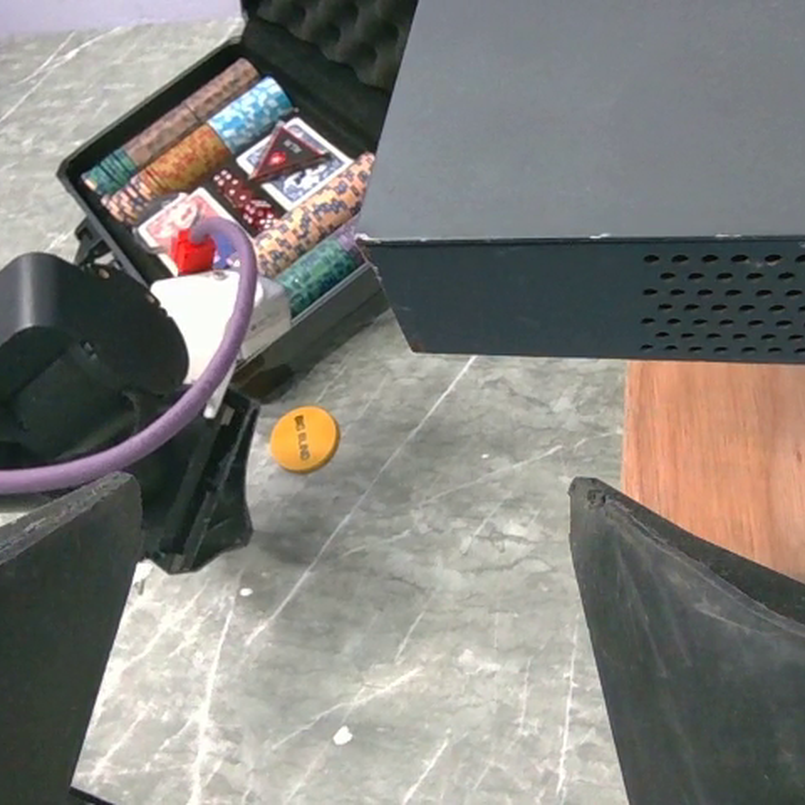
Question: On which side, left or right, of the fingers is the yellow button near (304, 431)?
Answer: left

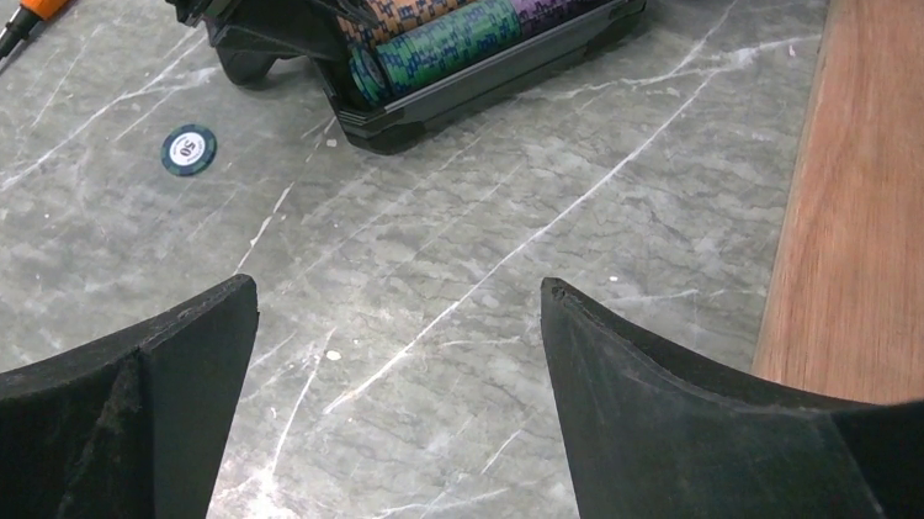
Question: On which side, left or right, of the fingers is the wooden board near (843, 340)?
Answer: right

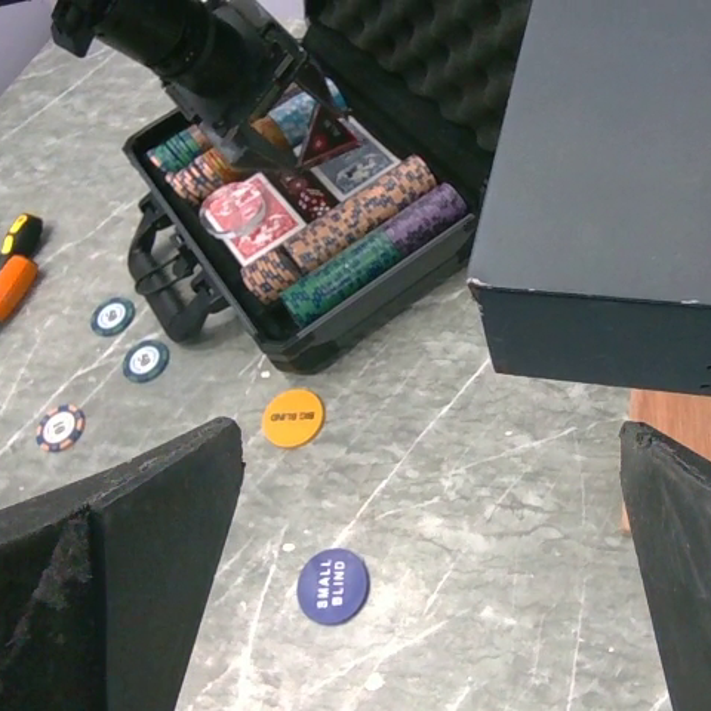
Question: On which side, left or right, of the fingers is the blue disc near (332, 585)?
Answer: left

